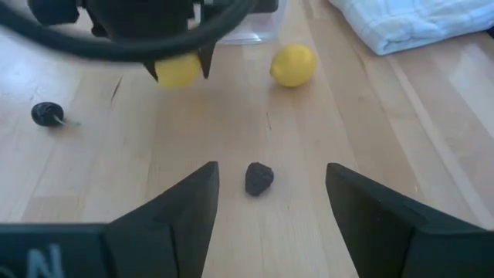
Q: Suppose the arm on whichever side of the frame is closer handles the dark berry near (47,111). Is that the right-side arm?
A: no
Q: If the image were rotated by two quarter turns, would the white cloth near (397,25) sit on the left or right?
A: left
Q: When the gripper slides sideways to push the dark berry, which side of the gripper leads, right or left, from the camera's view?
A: left
